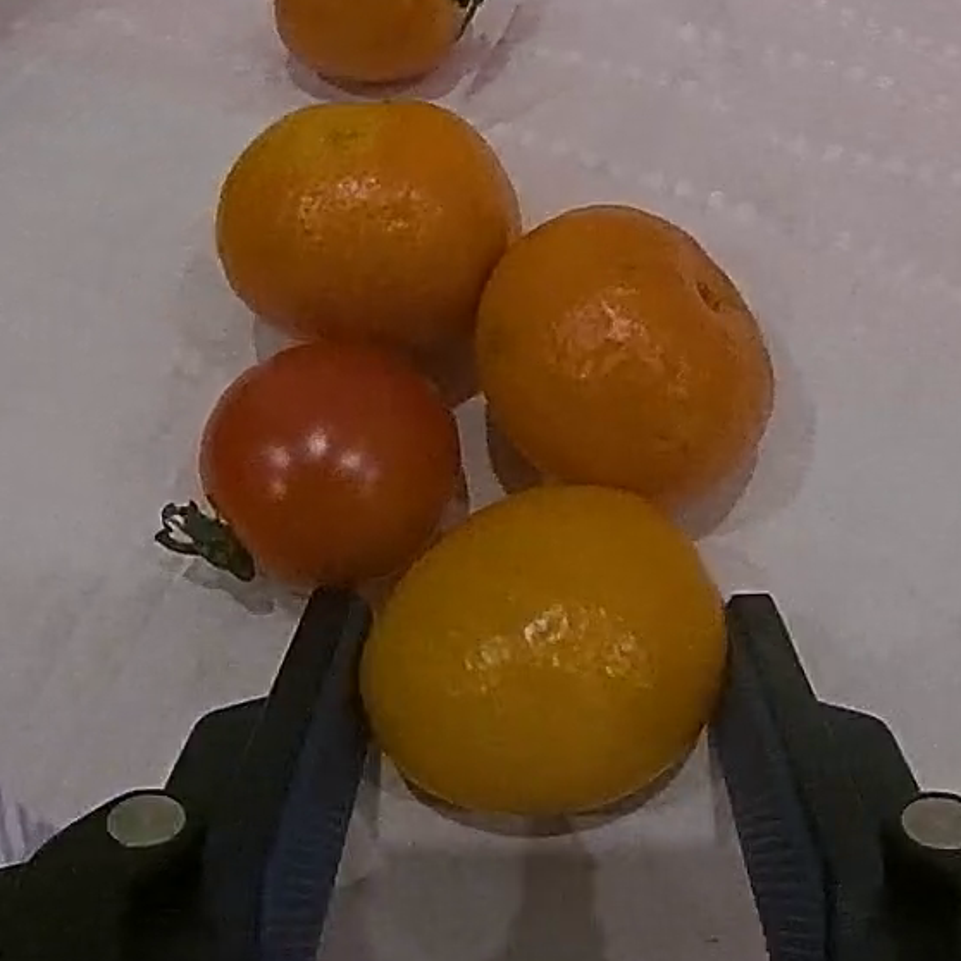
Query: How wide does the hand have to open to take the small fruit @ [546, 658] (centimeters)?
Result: 3.9
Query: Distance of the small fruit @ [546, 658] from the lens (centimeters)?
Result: 10.1
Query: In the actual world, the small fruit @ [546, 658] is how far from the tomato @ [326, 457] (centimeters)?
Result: 3.5
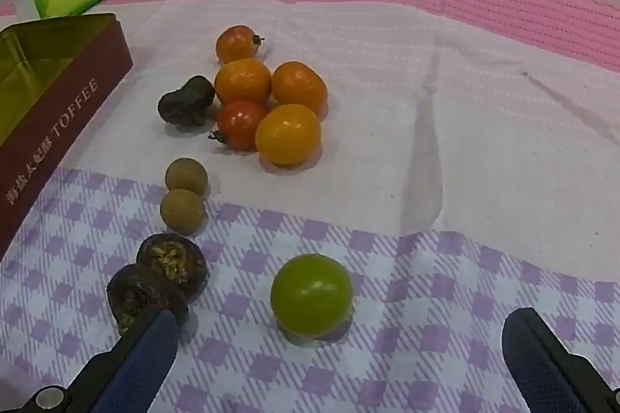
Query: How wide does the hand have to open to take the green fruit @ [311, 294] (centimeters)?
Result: 3.6
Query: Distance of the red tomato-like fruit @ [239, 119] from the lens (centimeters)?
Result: 25.2
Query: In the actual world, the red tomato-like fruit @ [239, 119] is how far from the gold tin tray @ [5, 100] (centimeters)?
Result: 28.1
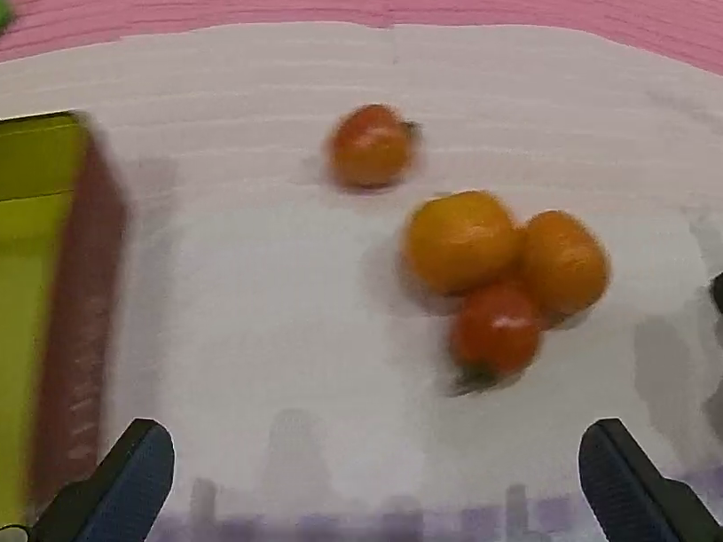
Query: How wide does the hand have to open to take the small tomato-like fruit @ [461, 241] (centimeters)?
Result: 3.6
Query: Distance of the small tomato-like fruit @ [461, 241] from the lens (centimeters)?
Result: 16.9
